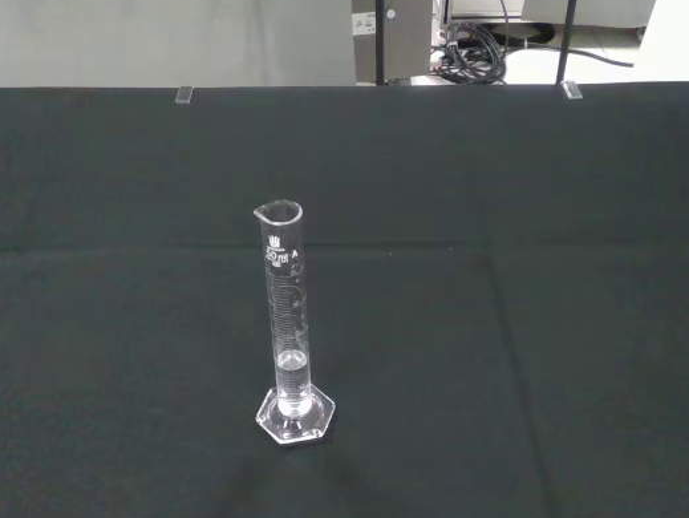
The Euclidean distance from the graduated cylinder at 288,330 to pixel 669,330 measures 14.1 inches.
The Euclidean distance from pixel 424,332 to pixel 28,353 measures 13.2 inches.
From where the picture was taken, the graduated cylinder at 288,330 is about 22.2 inches away.
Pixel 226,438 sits 24.5 inches from the camera.
